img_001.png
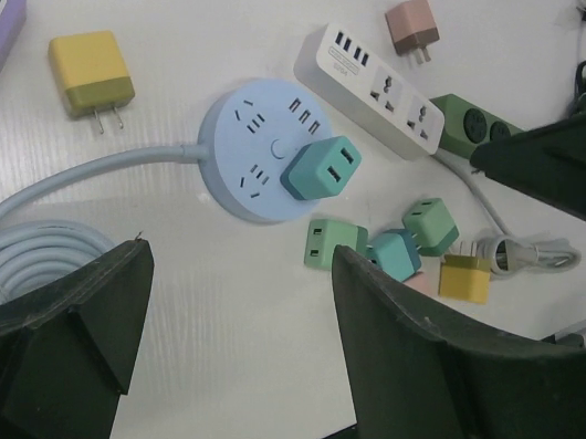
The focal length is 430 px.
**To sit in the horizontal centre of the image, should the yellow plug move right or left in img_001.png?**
left

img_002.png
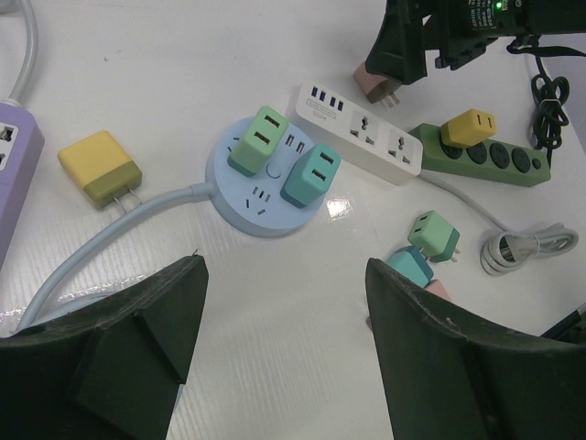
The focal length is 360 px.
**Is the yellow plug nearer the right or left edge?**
right

